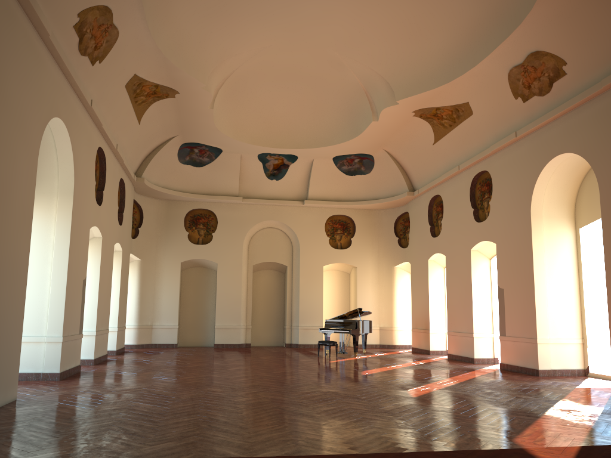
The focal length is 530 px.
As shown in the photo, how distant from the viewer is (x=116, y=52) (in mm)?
10558

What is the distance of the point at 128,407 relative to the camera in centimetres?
708

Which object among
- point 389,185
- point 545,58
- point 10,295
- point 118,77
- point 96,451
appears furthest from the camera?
point 389,185

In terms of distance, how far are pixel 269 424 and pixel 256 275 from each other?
14.6m

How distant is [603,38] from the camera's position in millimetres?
9225

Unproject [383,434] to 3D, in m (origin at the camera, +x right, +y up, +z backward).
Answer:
(0.83, -2.14, -5.65)

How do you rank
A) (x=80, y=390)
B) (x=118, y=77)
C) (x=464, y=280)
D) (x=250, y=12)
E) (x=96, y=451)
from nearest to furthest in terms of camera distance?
(x=96, y=451), (x=80, y=390), (x=118, y=77), (x=250, y=12), (x=464, y=280)

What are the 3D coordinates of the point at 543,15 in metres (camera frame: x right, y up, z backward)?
(4.36, 4.02, -9.70)

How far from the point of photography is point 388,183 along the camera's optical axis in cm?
1919

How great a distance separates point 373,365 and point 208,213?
941 centimetres

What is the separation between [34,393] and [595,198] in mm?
11332

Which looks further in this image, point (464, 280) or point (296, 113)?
point (296, 113)

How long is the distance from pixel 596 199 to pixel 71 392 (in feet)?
35.5

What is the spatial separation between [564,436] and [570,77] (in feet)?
24.2

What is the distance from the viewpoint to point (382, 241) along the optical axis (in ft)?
67.1

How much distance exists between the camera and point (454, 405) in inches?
294

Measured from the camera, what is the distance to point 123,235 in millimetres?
15733

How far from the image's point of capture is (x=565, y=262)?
463 inches

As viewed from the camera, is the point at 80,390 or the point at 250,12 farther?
the point at 250,12

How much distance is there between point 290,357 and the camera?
1526cm

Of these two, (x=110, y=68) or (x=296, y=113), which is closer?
(x=110, y=68)

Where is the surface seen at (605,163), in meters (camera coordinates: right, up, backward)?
(5.41, 1.27, -9.54)

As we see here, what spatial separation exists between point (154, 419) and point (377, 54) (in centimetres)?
1061
